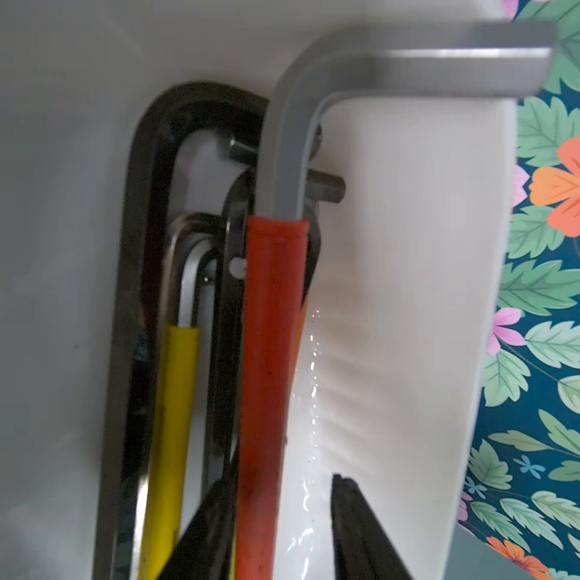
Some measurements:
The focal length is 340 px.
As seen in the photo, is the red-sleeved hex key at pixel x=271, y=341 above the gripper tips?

Yes.

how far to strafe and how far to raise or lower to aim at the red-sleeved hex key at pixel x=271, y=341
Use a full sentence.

To face the red-sleeved hex key at pixel x=271, y=341 head-on, the hand should translate 0.5cm to the left and 4.4cm up.

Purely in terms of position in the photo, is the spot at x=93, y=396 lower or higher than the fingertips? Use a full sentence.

In the photo, the spot at x=93, y=396 appears higher than the fingertips.

